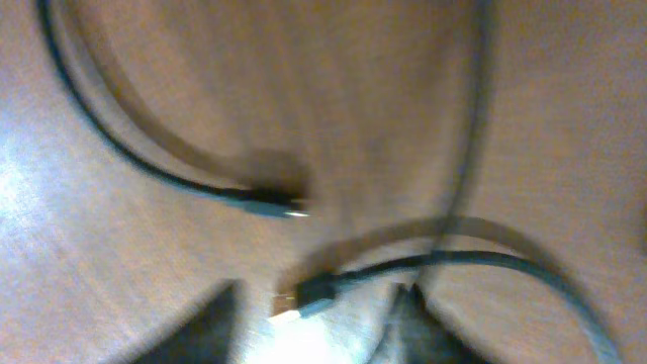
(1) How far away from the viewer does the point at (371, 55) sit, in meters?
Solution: Its depth is about 0.127 m.
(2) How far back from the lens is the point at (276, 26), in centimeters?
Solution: Close to 12.7 cm.
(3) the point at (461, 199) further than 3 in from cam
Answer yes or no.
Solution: yes
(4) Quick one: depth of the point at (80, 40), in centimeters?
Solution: Somewhere near 13.2 cm.
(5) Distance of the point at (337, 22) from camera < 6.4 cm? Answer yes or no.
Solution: no
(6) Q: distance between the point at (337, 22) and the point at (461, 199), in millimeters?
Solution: Somewhere around 87 mm.
